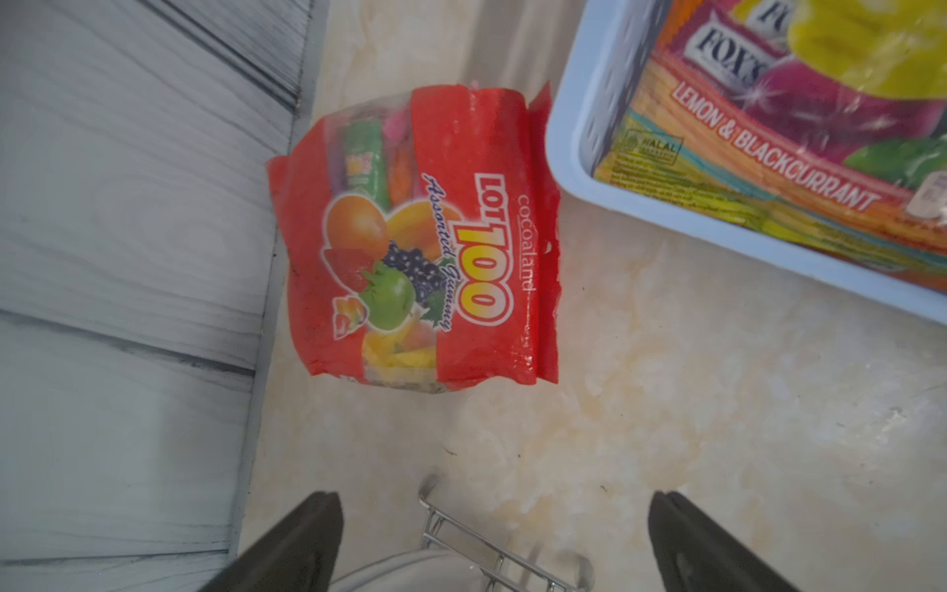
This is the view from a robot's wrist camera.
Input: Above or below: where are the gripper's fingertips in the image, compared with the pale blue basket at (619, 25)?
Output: The gripper's fingertips appear below the pale blue basket at (619, 25) in the image.
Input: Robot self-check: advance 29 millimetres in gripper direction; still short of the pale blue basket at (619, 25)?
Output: yes
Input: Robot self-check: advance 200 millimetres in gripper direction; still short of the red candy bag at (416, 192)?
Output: no
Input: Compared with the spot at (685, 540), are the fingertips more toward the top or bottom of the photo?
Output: The fingertips are nearer the top of the photo than the spot at (685, 540).
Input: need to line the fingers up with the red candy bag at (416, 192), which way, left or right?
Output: It's left for the red candy bag at (416, 192).
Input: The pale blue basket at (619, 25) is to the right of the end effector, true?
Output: yes
